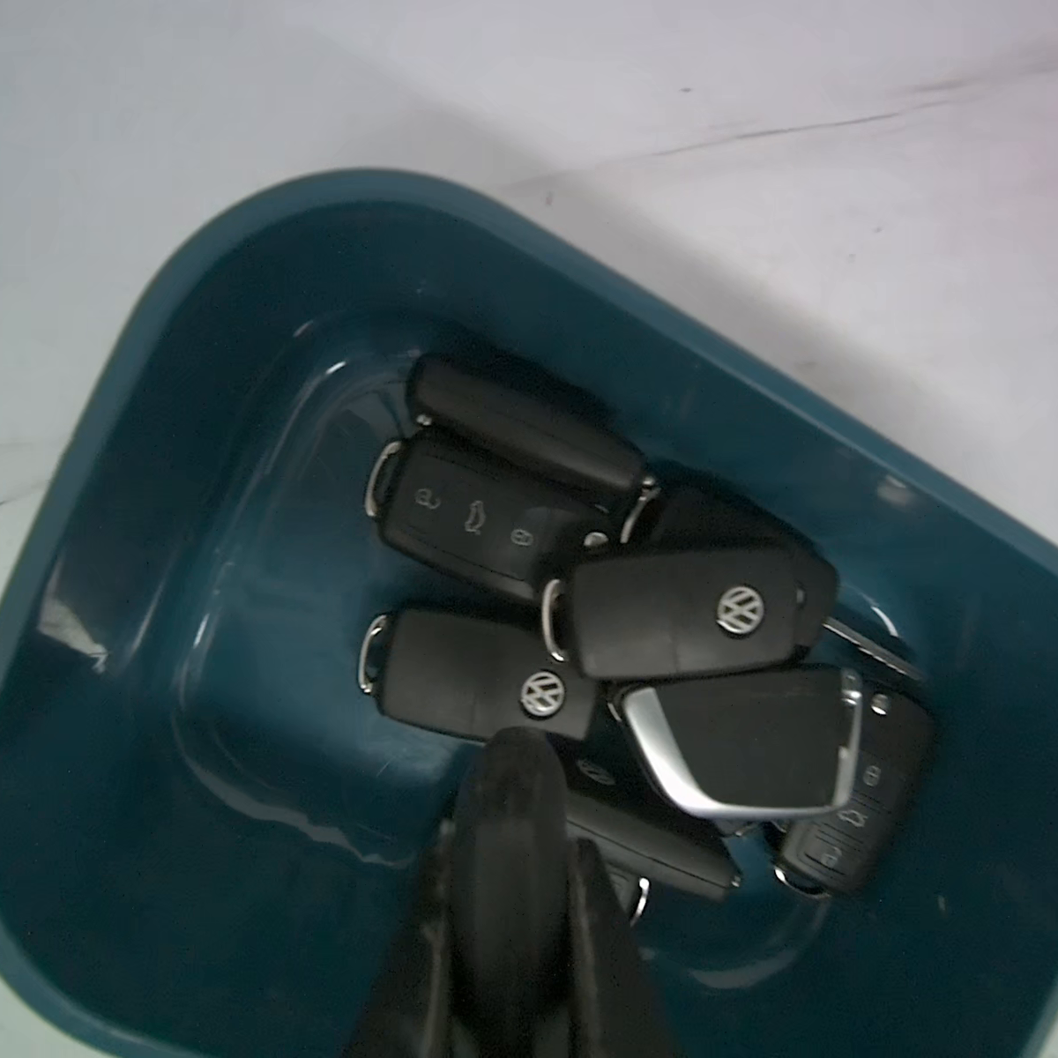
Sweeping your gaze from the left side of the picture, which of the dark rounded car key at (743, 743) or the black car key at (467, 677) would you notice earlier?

the black car key

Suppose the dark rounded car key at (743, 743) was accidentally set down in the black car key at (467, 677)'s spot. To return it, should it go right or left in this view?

right

